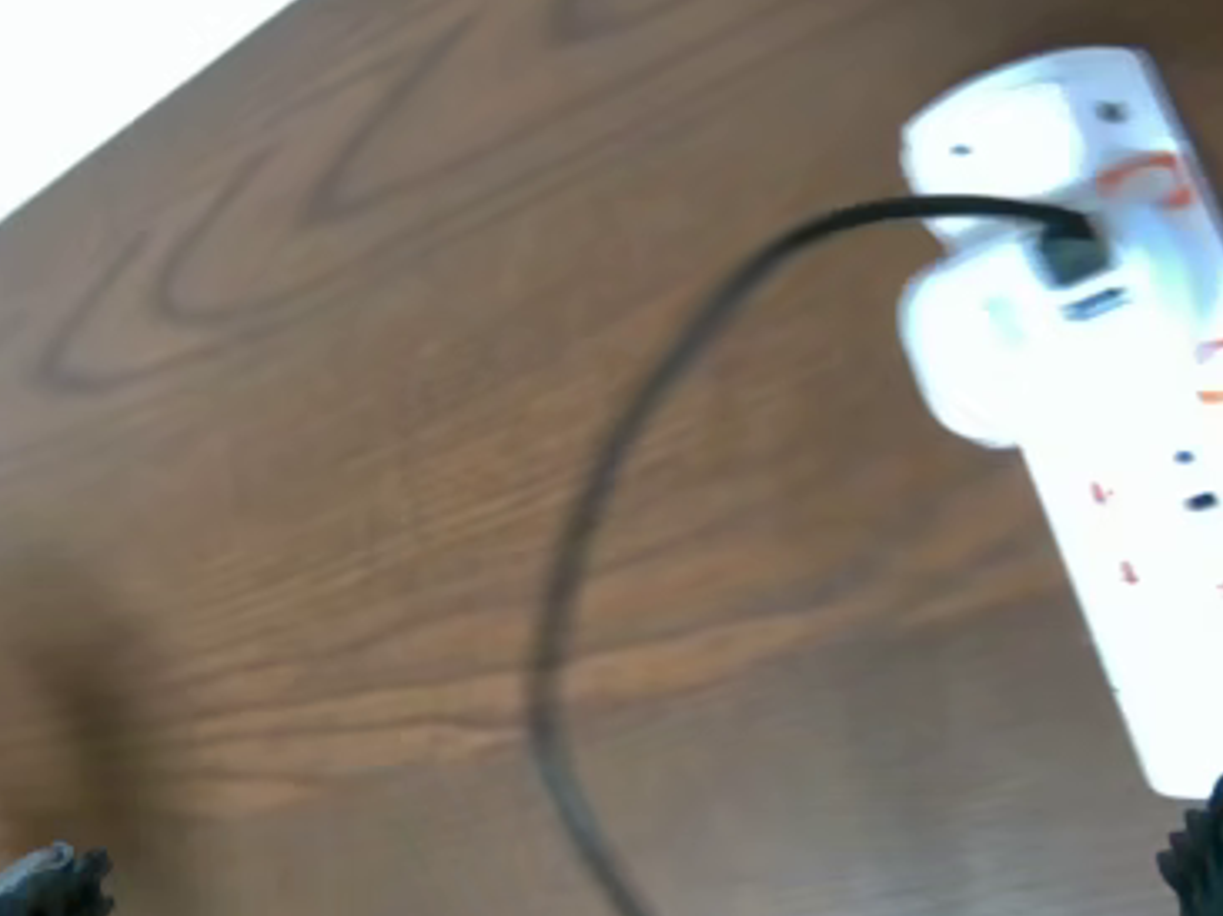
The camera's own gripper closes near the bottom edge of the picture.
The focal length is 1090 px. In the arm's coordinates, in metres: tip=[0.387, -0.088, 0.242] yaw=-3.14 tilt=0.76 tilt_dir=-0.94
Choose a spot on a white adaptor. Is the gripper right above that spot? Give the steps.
White adaptor: at (1117, 372)
Where the gripper would land: (1036, 758)
Gap right in the image ≈ 0.032 m
Gap up in the image ≈ 0.095 m
Image right, in the arm's axes = (cos(yaw), sin(yaw)) = (cos(-3.14), sin(-3.14)) = (-1.000, -0.002)
Image up, in the arm's axes = (-sin(yaw), cos(yaw)) = (0.002, -1.000)
Move = gap right × image right + gap up × image up = 0.032 × (-1.000, -0.002) + 0.095 × (0.002, -1.000) = (-0.032, -0.095) m
Target = tip + move = (0.387, -0.088) + (-0.032, -0.095) = (0.355, -0.183) m
Length of the move = √((-0.032)² + (-0.095)²) = 0.100 m
Lined up (within 0.02 m)? 0.100 ≥ 0.02, so no
